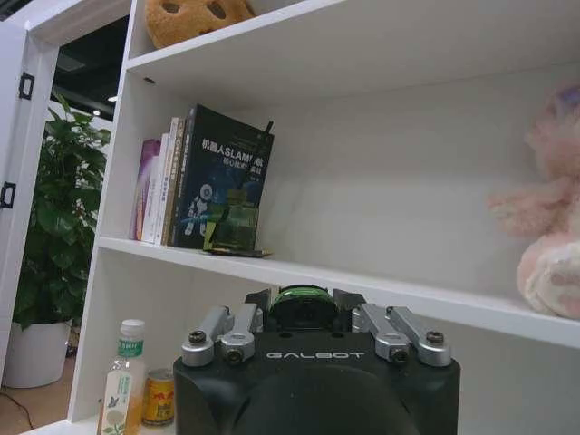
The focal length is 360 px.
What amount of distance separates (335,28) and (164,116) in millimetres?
444

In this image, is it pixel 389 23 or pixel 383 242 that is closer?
pixel 389 23

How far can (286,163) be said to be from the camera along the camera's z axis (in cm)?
73.8

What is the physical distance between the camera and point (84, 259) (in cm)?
237.6

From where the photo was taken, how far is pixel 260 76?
0.64 meters

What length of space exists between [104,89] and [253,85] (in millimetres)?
5220

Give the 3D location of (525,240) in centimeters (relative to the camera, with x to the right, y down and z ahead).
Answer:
(32.8, 2.8, 48.2)

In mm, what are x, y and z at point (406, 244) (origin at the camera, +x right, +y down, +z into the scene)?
(196, 39, 577)

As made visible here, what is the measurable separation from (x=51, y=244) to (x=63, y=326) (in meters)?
0.60

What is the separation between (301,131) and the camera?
0.72 metres

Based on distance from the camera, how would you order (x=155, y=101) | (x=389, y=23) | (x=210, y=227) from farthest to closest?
(x=155, y=101)
(x=210, y=227)
(x=389, y=23)

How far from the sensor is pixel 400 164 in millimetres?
598

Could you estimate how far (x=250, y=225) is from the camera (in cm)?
63.1

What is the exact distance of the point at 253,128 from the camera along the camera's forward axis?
0.72m

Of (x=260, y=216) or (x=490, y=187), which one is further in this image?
(x=260, y=216)

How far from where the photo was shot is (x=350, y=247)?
633 mm

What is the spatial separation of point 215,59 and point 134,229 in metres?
0.36

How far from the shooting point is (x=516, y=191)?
0.39 meters

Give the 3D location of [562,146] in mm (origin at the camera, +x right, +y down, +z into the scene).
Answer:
(310, -83, 394)

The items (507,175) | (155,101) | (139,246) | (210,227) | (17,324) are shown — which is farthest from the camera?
(17,324)

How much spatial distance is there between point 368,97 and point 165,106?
430 mm

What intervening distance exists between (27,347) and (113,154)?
223.5 centimetres
